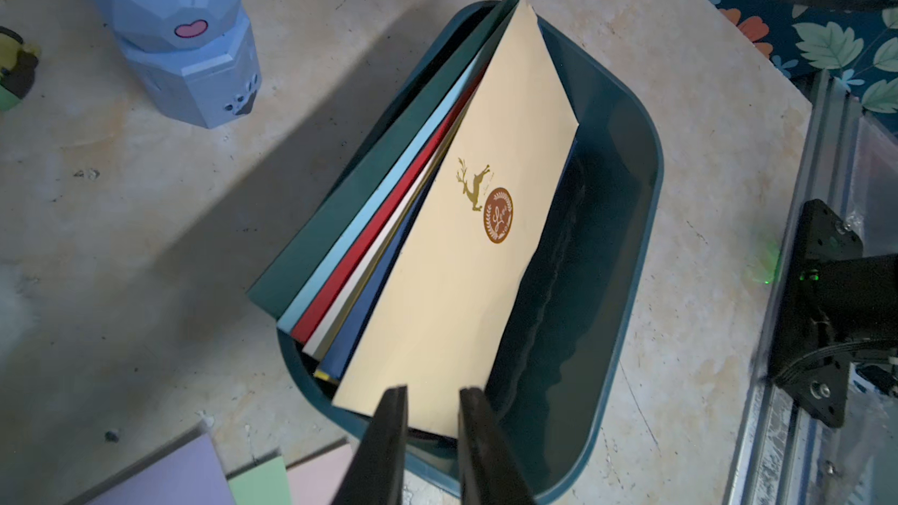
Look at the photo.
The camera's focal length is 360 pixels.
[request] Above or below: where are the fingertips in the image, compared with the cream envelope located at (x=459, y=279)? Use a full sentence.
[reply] In the image, the fingertips are below the cream envelope located at (x=459, y=279).
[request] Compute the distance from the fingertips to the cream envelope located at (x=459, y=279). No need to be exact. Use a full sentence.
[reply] The fingertips are 0.09 m from the cream envelope located at (x=459, y=279).
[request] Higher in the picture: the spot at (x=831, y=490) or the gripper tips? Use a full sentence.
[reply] The gripper tips are higher in the picture.
